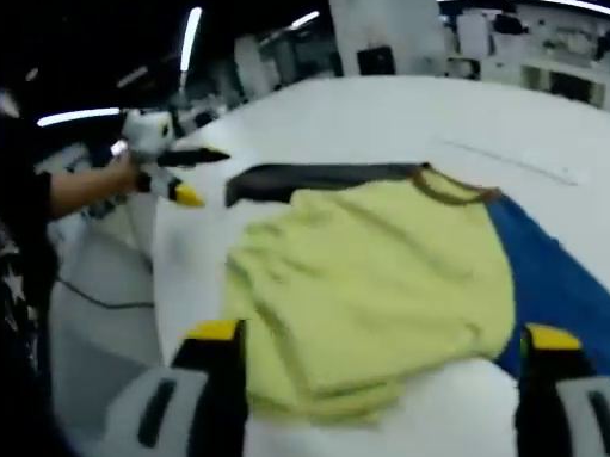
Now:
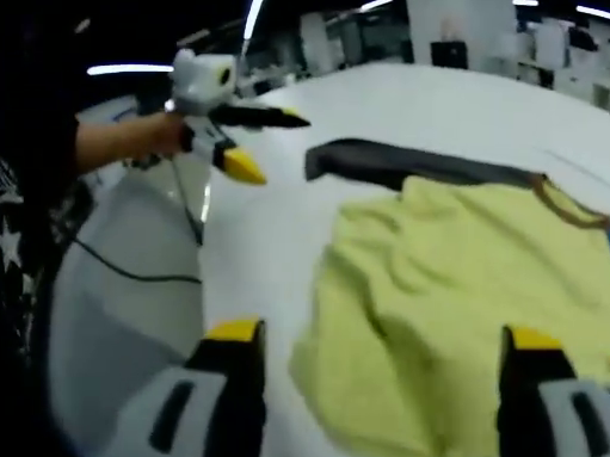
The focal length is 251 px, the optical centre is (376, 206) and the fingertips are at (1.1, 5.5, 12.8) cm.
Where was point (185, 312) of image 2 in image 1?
[144, 332]
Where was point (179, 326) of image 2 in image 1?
[141, 344]
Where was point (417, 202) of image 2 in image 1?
[301, 212]
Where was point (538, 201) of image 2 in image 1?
[415, 189]
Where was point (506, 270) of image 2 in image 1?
[376, 258]
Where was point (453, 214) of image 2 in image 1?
[329, 216]
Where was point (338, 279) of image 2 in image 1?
[245, 290]
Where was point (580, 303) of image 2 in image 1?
[447, 277]
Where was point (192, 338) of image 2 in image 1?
[152, 349]
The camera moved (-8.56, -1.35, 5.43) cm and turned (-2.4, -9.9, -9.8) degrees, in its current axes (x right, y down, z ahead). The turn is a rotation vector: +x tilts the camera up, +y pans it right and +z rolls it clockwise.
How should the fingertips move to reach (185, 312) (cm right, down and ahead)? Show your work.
Match in image 1: (144, 332)
Lens distortion: too large to triangulate
Depth ≈ 20.3 cm
Right of the camera ≈ -21.6 cm
Down from the camera ≈ 12.0 cm
From the fingertips = (right, down, depth) - fingertips = (-21.6, 12.0, 20.3) - (1.1, 5.5, 12.8) = (-22.7, 6.5, 7.5) cm
Would the fingertips close on that exact spot? no
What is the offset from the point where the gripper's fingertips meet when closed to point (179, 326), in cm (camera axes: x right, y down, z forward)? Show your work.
Match in image 1: (141, 344)
Lens distortion: too large to triangulate
Depth ≈ 18.1 cm
Right of the camera ≈ -20.9 cm
Down from the camera ≈ 12.8 cm
From the fingertips = (right, down, depth) - fingertips = (-20.9, 12.8, 18.1) - (1.1, 5.5, 12.8) = (-22.0, 7.3, 5.3) cm
Would the fingertips close on that exact spot? no
